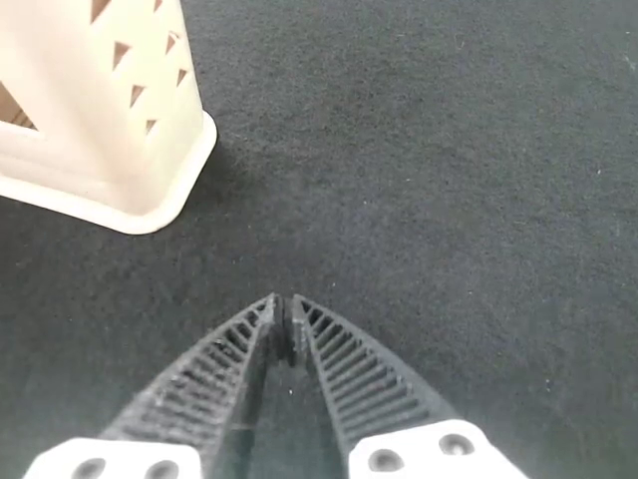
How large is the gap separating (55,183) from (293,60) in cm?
12.5

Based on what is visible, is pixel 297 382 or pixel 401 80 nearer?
pixel 297 382

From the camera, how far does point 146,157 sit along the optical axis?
15.8 cm

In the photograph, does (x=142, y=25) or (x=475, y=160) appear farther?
(x=475, y=160)

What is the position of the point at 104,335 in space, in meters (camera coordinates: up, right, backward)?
(-0.037, -0.075, -0.164)

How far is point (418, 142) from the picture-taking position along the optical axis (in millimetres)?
210

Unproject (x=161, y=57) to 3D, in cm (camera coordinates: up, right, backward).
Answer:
(5.9, -5.1, -15.3)

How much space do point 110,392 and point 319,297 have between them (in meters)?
0.080

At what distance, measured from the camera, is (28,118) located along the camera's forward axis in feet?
0.481

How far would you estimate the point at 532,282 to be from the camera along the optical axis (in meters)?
0.182

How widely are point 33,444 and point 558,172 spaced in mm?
232

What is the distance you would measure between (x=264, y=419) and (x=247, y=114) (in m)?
0.133

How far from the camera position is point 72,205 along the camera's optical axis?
0.592ft

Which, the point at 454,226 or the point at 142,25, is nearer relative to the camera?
the point at 142,25

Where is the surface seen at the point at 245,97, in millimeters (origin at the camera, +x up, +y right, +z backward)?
(64, -32, -217)

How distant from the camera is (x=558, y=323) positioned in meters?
0.175

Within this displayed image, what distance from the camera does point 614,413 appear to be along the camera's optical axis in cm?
16.1

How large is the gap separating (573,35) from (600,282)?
0.146m

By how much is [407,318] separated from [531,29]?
0.600 ft

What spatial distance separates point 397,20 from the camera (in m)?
0.246

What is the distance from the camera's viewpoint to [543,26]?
0.821ft
